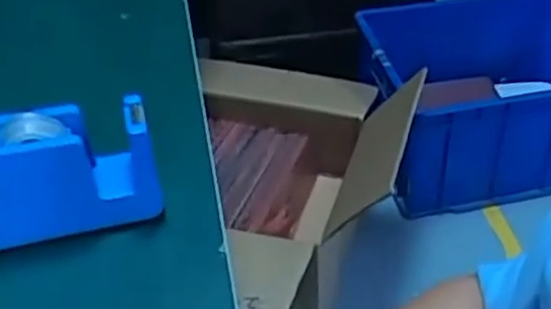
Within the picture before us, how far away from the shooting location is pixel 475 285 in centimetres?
44.8

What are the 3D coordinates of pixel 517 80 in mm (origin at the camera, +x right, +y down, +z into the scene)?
(610, -189, 1830)

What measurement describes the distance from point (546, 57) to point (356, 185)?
0.713m

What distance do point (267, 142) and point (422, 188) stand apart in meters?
0.337

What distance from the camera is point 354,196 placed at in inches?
56.63

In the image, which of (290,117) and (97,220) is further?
(290,117)

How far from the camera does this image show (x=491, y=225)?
1635 mm

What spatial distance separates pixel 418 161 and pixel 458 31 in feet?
1.463

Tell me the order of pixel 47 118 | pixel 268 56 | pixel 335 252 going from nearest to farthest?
pixel 47 118, pixel 335 252, pixel 268 56

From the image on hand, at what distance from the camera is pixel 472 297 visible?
0.438 meters

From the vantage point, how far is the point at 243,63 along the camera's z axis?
1681mm

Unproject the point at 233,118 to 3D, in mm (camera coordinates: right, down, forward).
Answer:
(-80, -73, 1520)

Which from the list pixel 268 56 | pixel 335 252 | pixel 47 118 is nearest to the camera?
pixel 47 118

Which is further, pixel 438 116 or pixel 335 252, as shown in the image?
pixel 335 252

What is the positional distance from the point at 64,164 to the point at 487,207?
1262 mm

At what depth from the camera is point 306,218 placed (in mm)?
1575

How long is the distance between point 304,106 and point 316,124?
0.064 metres

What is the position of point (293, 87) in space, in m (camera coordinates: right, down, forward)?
(0.040, -0.139, 1.562)

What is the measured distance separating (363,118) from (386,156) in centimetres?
10.2

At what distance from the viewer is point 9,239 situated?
0.533 metres

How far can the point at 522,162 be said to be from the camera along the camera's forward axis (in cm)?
156.4

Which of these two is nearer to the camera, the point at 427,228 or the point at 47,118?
the point at 47,118

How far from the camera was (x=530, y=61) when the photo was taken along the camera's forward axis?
1.802 m
